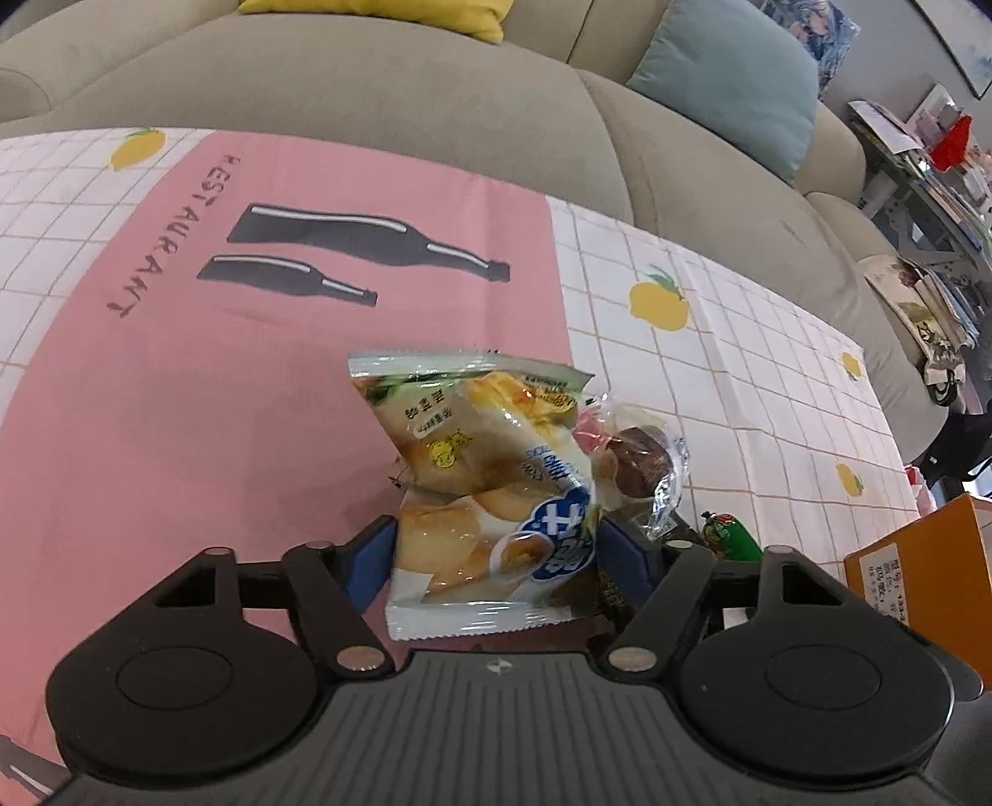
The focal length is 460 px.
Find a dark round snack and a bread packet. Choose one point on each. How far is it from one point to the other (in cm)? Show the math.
Dark round snack: at (642, 460), depth ≈ 20.8 cm
Bread packet: at (494, 538), depth ≈ 13.2 cm
Difference across the image ≈ 7.0 cm
Depth difference = 20.8 - 13.2 = 7.6 cm
Distance = √(difference across the image² + depth difference²) = √(7.0² + 7.6²) = 10.3 cm
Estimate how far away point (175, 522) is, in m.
0.143
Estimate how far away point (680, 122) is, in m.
0.687
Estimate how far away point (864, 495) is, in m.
0.315
